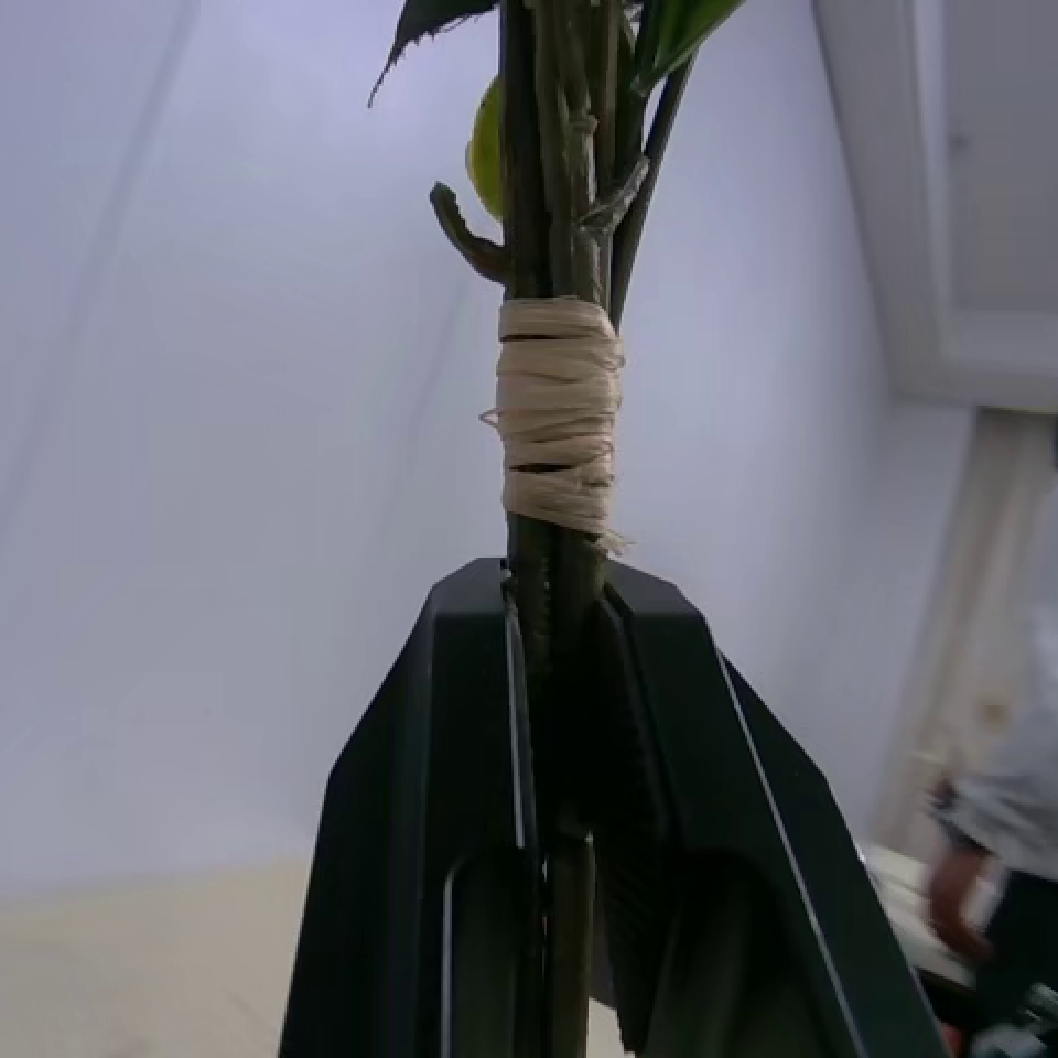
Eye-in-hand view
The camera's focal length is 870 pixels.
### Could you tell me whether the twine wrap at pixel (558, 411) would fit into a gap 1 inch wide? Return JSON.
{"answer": true}

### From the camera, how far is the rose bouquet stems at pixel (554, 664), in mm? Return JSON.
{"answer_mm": 85}

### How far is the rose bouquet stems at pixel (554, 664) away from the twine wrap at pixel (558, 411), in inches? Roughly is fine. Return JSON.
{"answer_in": 1}

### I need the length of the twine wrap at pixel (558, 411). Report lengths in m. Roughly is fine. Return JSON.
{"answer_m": 0.02}

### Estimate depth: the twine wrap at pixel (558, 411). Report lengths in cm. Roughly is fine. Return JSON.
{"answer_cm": 9}

